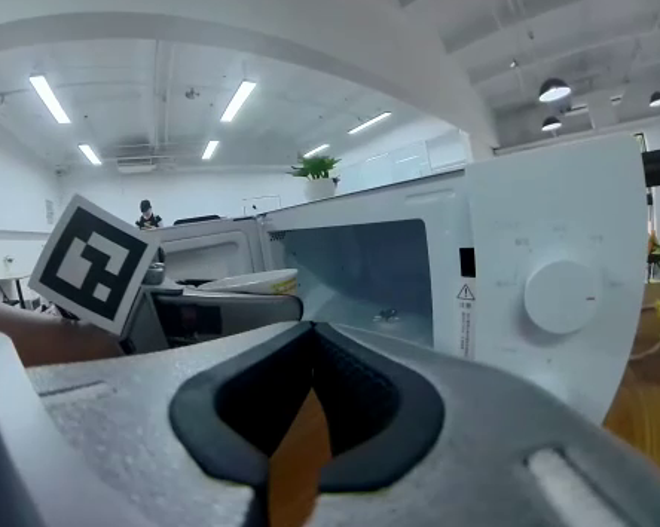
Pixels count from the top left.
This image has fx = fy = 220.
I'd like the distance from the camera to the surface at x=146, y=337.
4.5 in, roughly.
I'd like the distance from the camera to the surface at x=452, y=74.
99.7 in, roughly.
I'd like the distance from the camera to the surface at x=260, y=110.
139.1 in, roughly.
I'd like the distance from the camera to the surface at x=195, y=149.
165.2 in, roughly.
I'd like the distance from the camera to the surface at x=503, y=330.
4.6 in, roughly.
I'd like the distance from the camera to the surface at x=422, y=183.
6.3 in, roughly.
